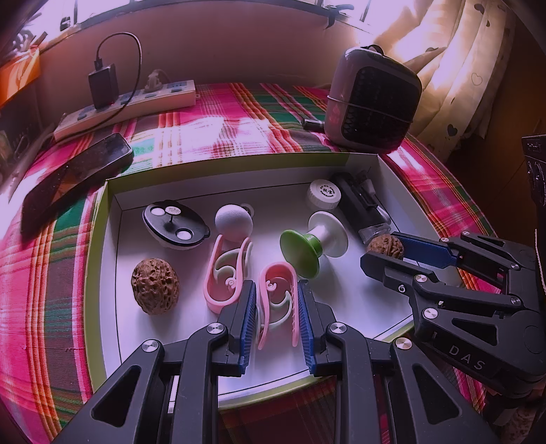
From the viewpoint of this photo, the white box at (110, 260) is 11.2 centimetres away.
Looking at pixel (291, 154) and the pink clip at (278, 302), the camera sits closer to the pink clip at (278, 302).
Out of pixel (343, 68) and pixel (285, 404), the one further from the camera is pixel (343, 68).
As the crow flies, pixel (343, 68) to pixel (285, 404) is 29.5 centimetres.
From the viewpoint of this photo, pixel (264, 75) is 41.7 centimetres away.
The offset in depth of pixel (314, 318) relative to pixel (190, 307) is -3.2 centimetres.
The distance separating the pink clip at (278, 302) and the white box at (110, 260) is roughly 11.3 centimetres.
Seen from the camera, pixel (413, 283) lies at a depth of 9.6 centimetres.
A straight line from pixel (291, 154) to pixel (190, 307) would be 13.2 centimetres long.
